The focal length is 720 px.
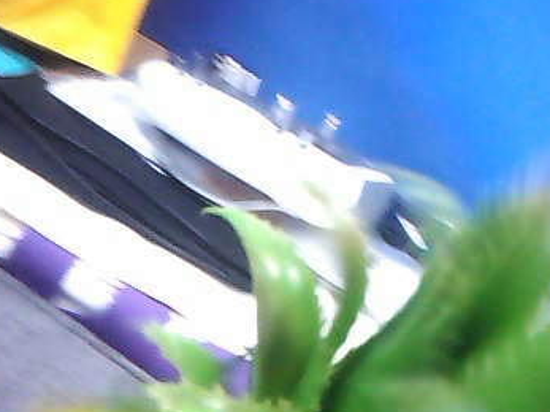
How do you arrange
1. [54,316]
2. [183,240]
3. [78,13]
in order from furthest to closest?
[78,13] > [183,240] > [54,316]

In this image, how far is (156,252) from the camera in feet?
1.397

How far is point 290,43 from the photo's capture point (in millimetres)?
660

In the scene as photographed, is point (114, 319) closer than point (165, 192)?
Yes

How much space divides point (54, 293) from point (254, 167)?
14.0 cm

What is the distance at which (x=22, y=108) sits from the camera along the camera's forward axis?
0.454 metres

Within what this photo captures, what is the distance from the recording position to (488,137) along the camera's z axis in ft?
1.993

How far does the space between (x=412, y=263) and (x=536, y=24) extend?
217 millimetres

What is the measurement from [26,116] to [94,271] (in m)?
0.128

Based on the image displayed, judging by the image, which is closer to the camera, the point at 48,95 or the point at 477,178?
the point at 48,95

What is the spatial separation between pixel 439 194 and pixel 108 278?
1.161 ft

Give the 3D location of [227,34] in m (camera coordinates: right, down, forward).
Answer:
(-0.046, -0.165, 0.688)

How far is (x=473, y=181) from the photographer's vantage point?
63.0 centimetres

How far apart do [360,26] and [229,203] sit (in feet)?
0.806

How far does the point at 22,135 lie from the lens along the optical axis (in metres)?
0.445

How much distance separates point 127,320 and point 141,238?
0.067m

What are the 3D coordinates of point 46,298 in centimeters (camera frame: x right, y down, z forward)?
(-11.4, 4.6, 38.5)

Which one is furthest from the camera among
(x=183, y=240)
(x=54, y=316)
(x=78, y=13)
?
(x=78, y=13)

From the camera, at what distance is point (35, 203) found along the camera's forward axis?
39.7 centimetres

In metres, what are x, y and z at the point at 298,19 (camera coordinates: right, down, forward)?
(0.021, -0.170, 0.647)

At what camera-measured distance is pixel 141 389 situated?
368mm

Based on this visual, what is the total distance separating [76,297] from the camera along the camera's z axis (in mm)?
382

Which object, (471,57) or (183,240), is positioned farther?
(471,57)
